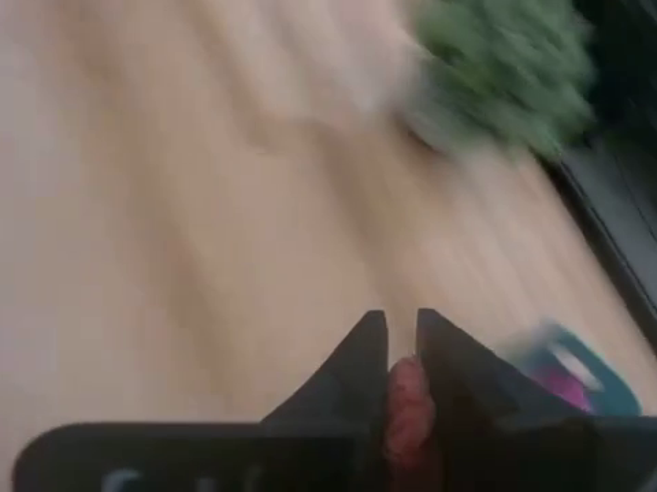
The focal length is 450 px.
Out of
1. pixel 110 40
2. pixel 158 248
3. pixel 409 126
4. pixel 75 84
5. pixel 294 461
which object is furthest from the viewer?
pixel 409 126

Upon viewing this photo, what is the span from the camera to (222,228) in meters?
0.28

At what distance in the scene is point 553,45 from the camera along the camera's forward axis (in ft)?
0.99

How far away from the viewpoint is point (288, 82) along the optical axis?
14.01 inches

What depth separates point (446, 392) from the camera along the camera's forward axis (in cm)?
7.7

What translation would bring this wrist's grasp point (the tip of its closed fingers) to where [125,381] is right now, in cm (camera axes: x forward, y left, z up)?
(11.1, 11.6, -4.7)

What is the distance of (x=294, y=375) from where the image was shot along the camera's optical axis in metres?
0.26

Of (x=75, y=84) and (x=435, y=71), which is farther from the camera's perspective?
(x=435, y=71)

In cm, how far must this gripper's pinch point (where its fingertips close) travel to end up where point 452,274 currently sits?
25.2

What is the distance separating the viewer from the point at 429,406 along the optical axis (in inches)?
3.30

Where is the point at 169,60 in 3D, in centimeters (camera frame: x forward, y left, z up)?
(31.3, 10.9, 12.8)

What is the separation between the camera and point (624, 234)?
0.46m

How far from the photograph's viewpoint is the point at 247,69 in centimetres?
34.2

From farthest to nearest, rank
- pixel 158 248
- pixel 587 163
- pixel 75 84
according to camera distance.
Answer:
pixel 587 163
pixel 75 84
pixel 158 248

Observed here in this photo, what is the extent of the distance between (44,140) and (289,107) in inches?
6.43

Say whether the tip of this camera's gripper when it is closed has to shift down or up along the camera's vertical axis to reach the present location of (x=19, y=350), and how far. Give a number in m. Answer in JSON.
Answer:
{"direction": "down", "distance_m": 0.028}

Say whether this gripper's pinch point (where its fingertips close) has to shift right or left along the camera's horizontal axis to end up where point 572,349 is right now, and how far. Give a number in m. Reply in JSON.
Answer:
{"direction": "right", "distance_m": 0.149}

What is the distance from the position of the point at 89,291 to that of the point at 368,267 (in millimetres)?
170

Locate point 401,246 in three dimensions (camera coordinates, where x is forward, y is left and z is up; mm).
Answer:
(335, -56, -1)

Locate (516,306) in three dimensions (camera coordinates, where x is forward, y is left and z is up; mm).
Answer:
(364, -159, -52)

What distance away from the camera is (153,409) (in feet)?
0.72

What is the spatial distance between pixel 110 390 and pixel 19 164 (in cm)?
12.8

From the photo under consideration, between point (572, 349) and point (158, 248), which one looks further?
point (572, 349)

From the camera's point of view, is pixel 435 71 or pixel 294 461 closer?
pixel 294 461

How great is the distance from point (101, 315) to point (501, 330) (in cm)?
27.8

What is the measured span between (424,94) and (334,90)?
0.08 meters

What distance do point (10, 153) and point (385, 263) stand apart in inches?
9.06
